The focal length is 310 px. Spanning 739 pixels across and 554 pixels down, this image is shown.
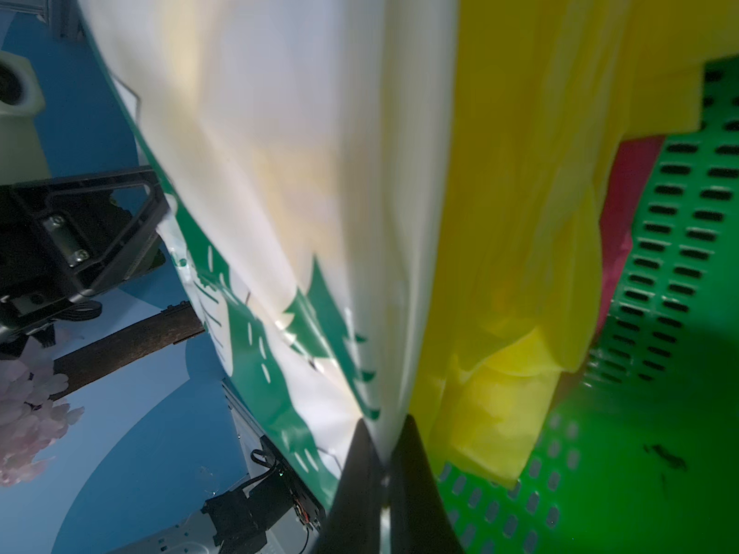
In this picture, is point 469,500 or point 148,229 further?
point 148,229

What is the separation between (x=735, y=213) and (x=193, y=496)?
1052 millimetres

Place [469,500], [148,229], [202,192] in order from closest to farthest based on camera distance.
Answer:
1. [202,192]
2. [469,500]
3. [148,229]

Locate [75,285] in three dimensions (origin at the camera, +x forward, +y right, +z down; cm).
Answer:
(16.9, -15.9, 0.4)

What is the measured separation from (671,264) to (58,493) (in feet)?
3.09

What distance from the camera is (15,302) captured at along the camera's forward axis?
159 mm

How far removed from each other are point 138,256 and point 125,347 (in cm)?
41.6

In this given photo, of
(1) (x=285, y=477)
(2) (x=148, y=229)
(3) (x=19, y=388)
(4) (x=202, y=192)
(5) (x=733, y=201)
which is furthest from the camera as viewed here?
(1) (x=285, y=477)

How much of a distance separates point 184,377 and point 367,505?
80.5 cm

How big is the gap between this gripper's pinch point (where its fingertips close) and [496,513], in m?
0.07

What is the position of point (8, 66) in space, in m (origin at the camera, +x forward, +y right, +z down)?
(0.170, -0.201, -0.110)

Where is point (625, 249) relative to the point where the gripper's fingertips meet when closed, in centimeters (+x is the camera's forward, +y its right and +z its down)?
(1.8, 9.4, -5.8)

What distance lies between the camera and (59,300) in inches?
6.76

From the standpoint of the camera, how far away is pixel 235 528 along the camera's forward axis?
49.9cm

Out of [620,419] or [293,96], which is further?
[620,419]

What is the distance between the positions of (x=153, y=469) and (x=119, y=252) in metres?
0.77

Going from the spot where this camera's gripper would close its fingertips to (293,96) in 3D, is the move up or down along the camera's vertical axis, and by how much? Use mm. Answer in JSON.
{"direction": "up", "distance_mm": 75}

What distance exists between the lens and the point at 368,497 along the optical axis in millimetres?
65

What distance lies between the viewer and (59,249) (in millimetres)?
163

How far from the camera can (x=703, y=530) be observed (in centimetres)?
9.5

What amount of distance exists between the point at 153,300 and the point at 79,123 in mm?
311

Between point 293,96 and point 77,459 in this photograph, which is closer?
point 293,96

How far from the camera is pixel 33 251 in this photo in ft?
0.54

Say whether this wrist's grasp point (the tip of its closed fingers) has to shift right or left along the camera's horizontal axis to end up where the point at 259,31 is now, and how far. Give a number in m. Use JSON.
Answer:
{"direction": "left", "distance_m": 0.018}

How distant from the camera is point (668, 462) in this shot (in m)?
0.11

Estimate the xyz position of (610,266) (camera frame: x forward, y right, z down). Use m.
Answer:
(0.117, 0.092, -0.004)

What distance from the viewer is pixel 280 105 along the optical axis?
50mm
